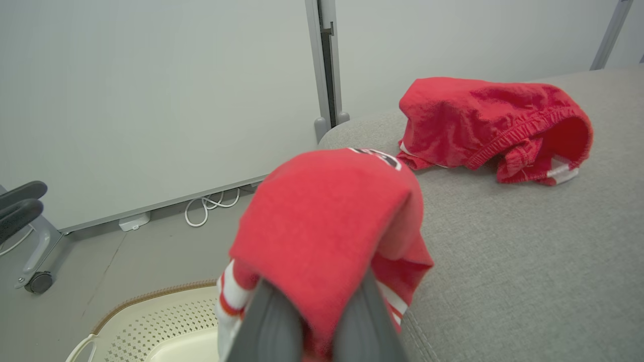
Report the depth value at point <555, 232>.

approximately 22.3 cm

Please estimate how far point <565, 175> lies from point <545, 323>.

approximately 17.3 cm

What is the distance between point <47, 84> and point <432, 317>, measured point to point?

approximately 90.4 cm

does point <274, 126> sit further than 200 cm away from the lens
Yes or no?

no

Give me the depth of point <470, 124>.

approximately 25.3 cm

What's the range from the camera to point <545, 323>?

approximately 17.5 cm

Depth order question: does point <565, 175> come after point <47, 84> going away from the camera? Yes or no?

no

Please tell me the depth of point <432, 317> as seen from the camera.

approximately 20.3 cm

